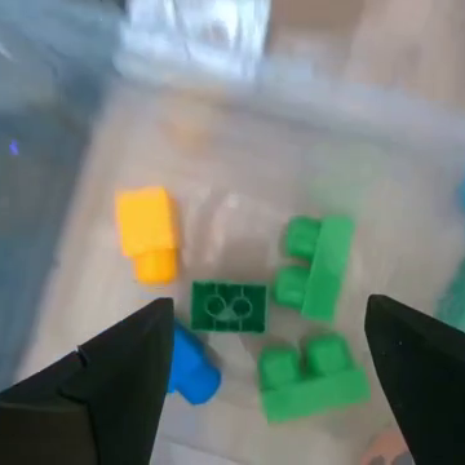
### aim check on the yellow block at (x=147, y=233), tolerance 1 inch
Return a boolean.
False

### How far ahead of the fingertips, in the direction they point, is the small green block at (x=229, y=308)? Write numbers in words.
Five inches

### What's the remaining forward stroke to the yellow block at (x=147, y=233)? Write numbers in words.
Six inches

